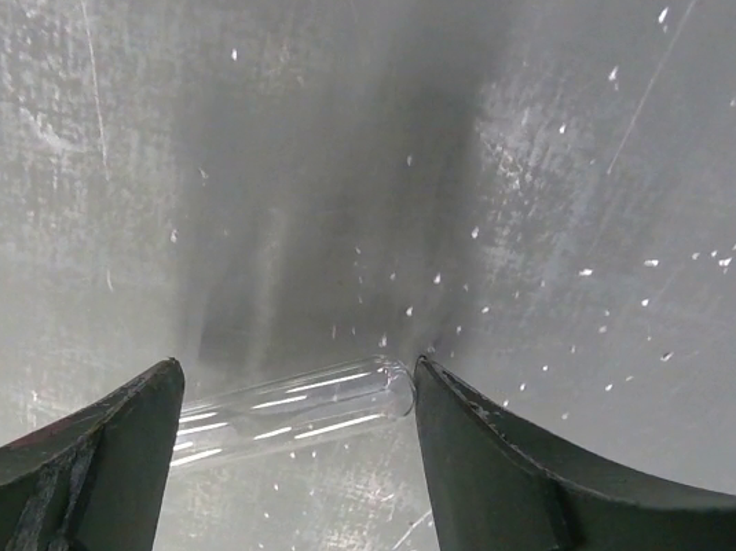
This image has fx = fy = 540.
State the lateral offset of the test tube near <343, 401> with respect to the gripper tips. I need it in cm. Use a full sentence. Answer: The lateral shift required before the jaws line up with the test tube near <343, 401> is 1.3 centimetres to the right.
